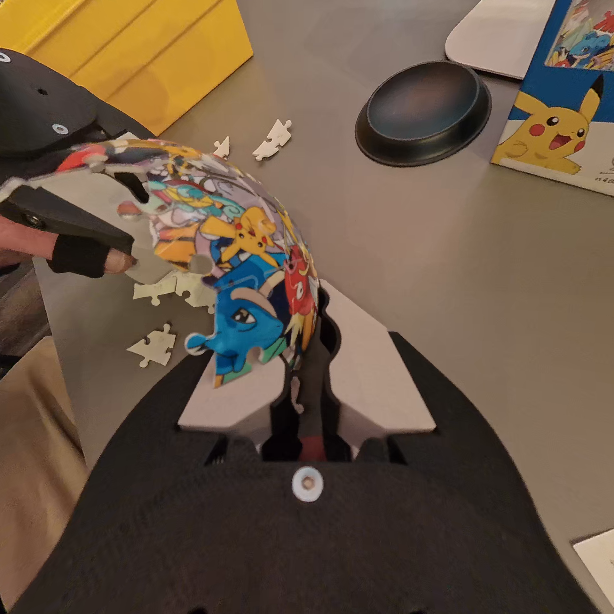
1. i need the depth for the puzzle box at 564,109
4.7in
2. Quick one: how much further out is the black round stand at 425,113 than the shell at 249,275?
4.0in
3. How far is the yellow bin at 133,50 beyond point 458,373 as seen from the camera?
3.9in
